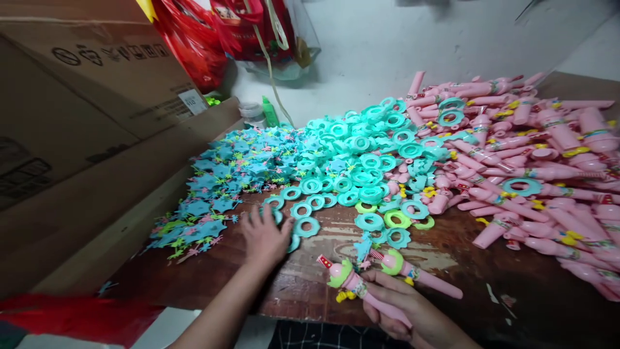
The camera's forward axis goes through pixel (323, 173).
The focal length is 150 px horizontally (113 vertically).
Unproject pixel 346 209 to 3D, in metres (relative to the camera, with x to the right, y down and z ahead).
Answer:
(0.063, 0.130, 0.414)

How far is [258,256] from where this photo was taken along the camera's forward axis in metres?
0.283

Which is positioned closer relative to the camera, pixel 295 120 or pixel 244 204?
pixel 244 204

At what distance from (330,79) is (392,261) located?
0.727 m

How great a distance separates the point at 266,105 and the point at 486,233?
2.870 ft

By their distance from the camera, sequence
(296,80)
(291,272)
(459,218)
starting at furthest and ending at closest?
(296,80) > (459,218) > (291,272)

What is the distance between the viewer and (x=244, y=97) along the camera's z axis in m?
0.632

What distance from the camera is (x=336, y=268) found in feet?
0.854

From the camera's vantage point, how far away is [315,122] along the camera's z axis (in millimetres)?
562

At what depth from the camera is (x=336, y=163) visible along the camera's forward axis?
1.398ft

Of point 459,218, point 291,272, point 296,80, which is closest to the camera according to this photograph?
point 291,272

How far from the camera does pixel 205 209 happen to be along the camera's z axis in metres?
0.393

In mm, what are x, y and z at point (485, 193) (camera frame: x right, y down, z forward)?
(382, 64, 356)

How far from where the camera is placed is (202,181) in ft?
1.301

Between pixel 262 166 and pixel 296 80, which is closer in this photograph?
pixel 262 166

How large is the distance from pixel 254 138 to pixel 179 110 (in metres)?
0.202

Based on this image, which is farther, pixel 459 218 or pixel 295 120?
pixel 295 120

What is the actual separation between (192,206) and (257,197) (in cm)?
15.1

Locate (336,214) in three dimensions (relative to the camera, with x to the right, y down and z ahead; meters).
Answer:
(0.036, 0.145, 0.404)

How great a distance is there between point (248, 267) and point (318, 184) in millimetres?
271

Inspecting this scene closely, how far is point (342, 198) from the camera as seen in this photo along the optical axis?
0.421 metres

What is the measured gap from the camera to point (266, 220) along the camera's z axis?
347mm

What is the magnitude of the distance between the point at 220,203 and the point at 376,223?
400 millimetres
